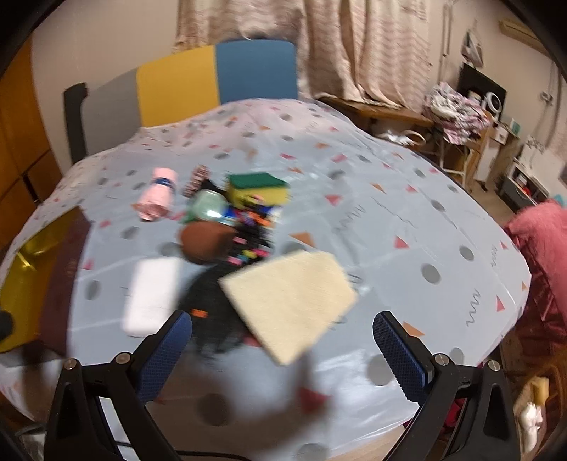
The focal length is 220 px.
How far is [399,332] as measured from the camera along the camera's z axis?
81 mm

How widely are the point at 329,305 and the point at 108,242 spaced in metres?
0.337

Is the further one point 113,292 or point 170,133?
point 170,133

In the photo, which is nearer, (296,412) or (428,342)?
(296,412)

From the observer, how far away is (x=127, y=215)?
31.6 cm

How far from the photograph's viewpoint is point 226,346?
0.587ft

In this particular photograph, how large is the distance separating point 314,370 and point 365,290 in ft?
0.329

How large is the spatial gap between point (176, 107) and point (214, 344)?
99.4 centimetres

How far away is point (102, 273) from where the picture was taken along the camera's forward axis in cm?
22.8

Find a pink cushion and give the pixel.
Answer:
[542,248]

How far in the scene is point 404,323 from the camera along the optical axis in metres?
0.189

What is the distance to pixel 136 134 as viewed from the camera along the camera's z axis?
72.7 centimetres

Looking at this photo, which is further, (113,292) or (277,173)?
(277,173)

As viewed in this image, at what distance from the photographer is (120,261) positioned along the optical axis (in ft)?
0.801

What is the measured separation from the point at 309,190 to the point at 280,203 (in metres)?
0.087

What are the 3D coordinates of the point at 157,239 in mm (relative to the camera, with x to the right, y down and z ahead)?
(-178, -11, 275)

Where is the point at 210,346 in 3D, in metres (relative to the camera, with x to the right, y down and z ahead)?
(-0.065, 0.091, 0.178)

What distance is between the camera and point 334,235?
0.277 m
